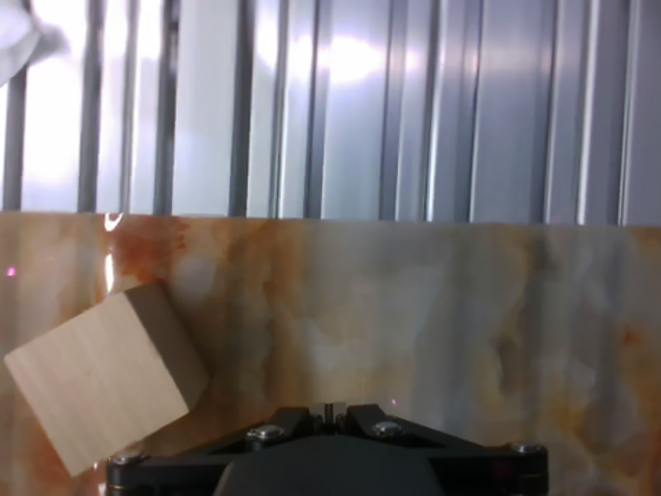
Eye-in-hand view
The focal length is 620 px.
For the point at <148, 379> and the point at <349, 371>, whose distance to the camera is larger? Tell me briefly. The point at <349, 371> lies farther out.
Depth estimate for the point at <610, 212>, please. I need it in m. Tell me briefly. I'd say 0.329 meters.
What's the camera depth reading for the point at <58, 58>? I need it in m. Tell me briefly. Around 0.333 meters.
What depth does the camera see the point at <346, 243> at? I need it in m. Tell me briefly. I'd estimate 0.330 meters.
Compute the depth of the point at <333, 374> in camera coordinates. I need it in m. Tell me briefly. It's about 0.331 meters away.
